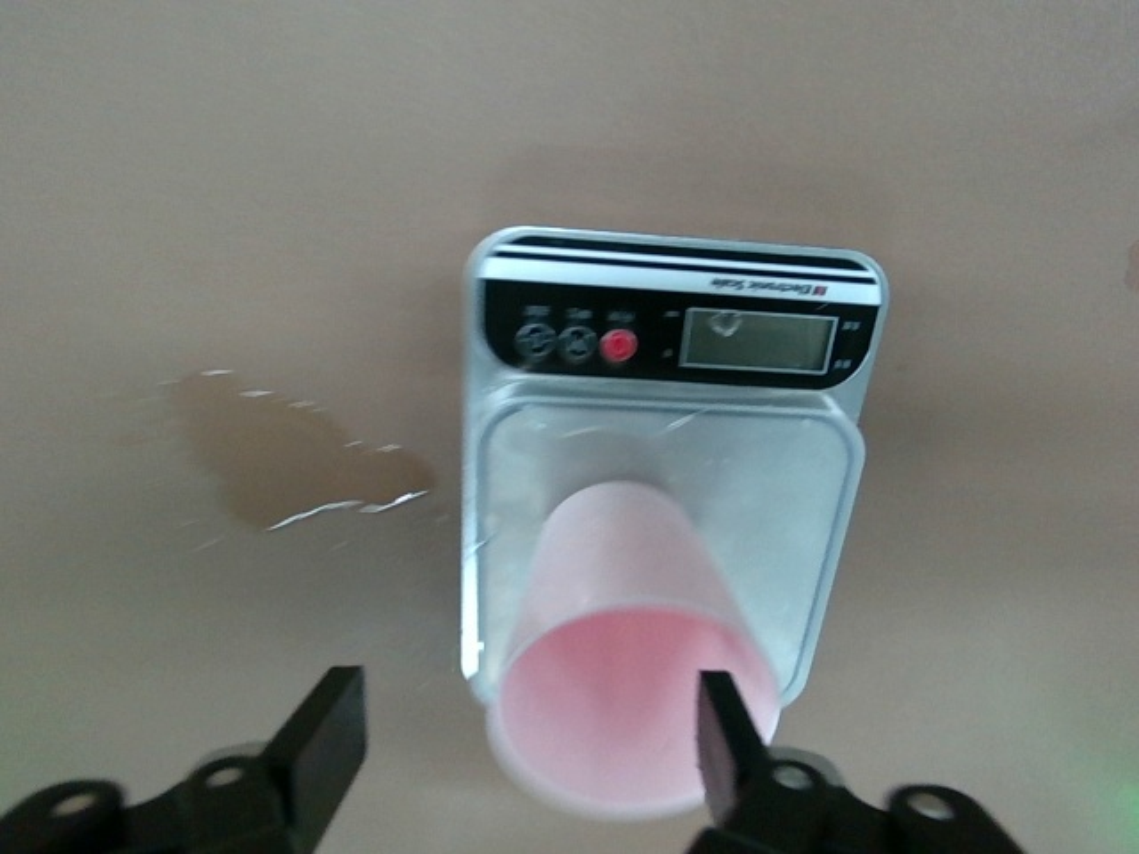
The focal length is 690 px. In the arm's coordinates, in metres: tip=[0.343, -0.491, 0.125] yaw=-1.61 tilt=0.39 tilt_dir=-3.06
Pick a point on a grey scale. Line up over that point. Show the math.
Grey scale: at (536, 463)
Spot straight below the gripper: (531, 617)
Offset right in the picture: about 0.002 m
Offset up in the picture: about 0.004 m
Picture right, in the arm's axes = (cos(yaw), sin(yaw)) = (cos(-1.61), sin(-1.61)) = (-0.039, -0.999)
Picture up, in the arm's axes = (-sin(yaw), cos(yaw)) = (0.999, -0.039)
Move = offset right * picture right + offset up * picture up = 0.002 * (-0.039, -0.999) + 0.004 * (0.999, -0.039) = (0.004, -0.002) m
Goal = tip + move = (0.343, -0.491) + (0.004, -0.002) = (0.347, -0.493) m
Distance to move = sqrt(0.004^2 + (-0.002)^2) = 0.004 m
Lined up before the move (within 0.02 m)? 0.004 < 0.02, so yes
